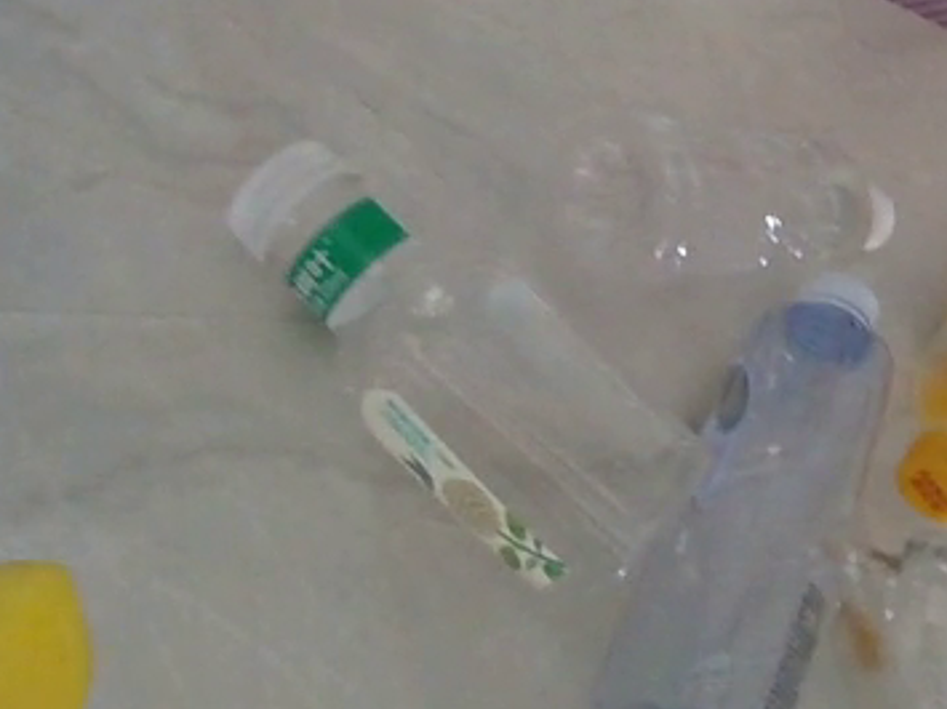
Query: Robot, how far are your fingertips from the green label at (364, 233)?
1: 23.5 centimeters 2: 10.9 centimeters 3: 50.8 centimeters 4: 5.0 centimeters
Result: 1
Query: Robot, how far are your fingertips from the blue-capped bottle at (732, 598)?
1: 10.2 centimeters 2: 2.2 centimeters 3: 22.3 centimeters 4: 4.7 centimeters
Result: 3
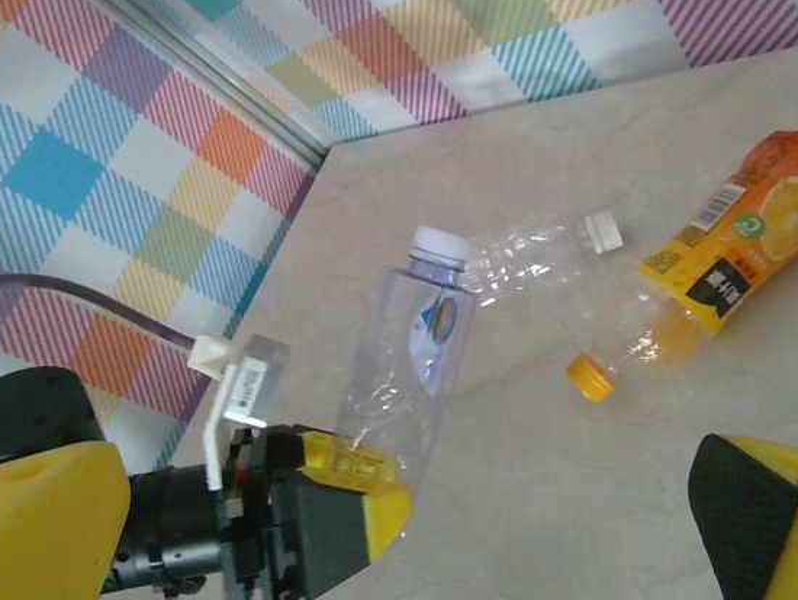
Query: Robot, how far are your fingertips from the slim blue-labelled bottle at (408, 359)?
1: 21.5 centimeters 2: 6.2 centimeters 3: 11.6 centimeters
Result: 1
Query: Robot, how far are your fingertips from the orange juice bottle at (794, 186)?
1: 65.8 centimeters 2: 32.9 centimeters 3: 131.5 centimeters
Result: 2
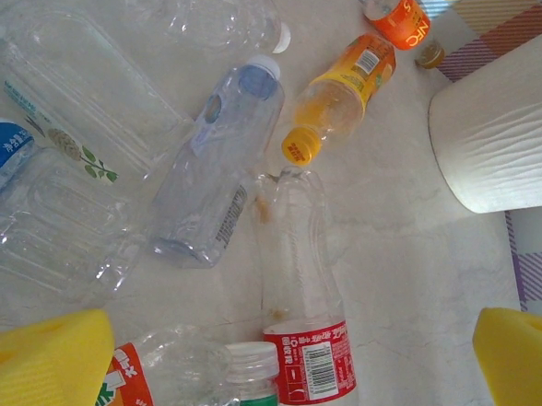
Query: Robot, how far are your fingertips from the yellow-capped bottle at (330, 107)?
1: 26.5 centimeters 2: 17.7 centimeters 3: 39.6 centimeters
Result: 1
